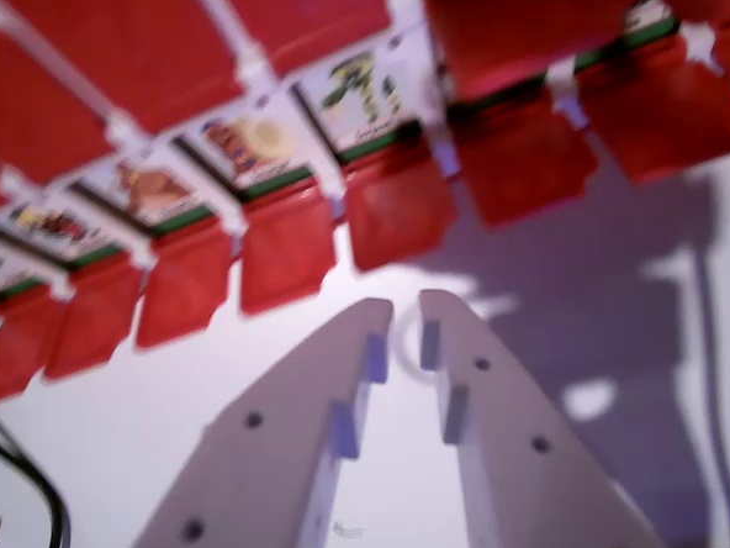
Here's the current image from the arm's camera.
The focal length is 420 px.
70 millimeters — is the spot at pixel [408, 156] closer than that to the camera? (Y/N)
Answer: N
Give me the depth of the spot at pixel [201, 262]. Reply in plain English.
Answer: The camera is separated from the spot at pixel [201, 262] by 123 millimeters.
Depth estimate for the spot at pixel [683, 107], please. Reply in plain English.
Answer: The spot at pixel [683, 107] sits 93 millimeters from the camera.
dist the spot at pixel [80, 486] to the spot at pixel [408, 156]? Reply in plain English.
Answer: The distance from the spot at pixel [80, 486] to the spot at pixel [408, 156] is 203 millimeters.
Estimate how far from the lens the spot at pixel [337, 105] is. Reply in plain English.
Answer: Seen from the camera, the spot at pixel [337, 105] lies at a depth of 103 millimeters.
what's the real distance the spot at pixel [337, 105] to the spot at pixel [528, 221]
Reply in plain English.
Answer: The distance of the spot at pixel [337, 105] from the spot at pixel [528, 221] is about 70 millimeters.
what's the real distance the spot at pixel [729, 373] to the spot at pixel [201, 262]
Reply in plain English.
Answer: distance from the spot at pixel [729, 373] to the spot at pixel [201, 262] is roughly 174 millimeters
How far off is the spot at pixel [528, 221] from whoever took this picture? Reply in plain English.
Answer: The spot at pixel [528, 221] sits 134 millimeters from the camera.
